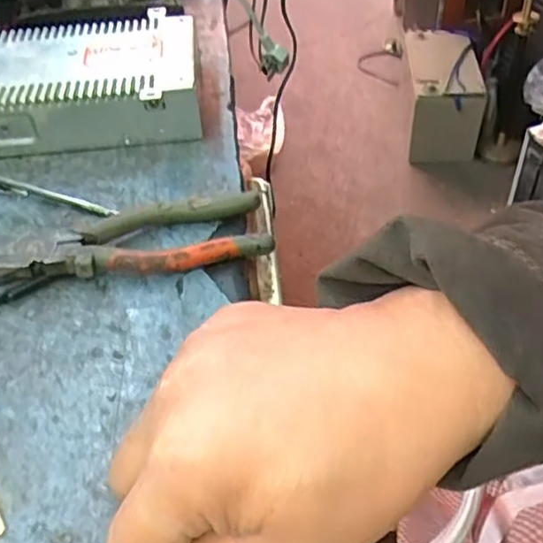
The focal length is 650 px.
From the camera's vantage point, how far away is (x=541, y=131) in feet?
4.400

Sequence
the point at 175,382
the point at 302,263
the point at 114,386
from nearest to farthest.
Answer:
the point at 175,382, the point at 114,386, the point at 302,263

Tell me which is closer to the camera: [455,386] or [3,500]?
[455,386]

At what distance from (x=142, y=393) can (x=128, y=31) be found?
325mm

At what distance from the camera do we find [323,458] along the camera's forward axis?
0.200 metres

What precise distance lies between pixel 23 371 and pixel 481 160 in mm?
1541

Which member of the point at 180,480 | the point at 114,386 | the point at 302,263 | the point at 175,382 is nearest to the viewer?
the point at 180,480

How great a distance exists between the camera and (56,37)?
1.776 feet

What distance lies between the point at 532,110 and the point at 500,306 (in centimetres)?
151.3

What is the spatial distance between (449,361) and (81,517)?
20.4 cm

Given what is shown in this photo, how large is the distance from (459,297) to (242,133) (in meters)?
1.663

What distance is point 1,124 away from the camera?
0.493 m

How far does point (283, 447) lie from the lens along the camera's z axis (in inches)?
7.87

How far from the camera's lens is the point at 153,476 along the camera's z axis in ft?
0.670

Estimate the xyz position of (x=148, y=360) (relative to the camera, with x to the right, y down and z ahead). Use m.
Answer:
(-0.071, 0.051, 0.380)

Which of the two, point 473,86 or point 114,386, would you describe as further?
point 473,86

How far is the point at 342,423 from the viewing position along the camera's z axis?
0.202 metres

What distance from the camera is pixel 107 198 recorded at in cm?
47.4

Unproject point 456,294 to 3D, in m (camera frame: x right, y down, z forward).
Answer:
(0.061, 0.007, 0.214)

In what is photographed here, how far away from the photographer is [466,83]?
1.603 metres

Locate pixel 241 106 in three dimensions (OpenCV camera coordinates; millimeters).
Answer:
(-86, -478, 1872)

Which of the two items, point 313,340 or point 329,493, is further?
point 313,340

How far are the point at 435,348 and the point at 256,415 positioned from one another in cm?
6.3
